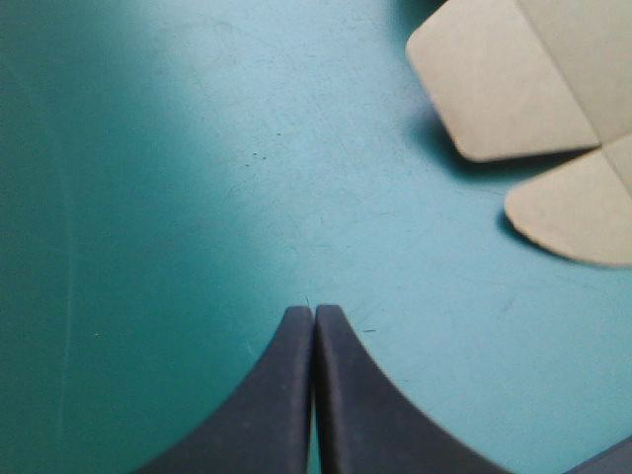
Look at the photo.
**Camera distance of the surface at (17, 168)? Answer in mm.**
441 mm

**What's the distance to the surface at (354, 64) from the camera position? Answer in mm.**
458 mm

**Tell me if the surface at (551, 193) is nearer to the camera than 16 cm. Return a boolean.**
false

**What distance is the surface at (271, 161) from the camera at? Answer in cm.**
41.8 cm

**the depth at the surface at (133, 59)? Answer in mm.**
491 mm

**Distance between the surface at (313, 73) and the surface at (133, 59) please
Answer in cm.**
18.4 cm

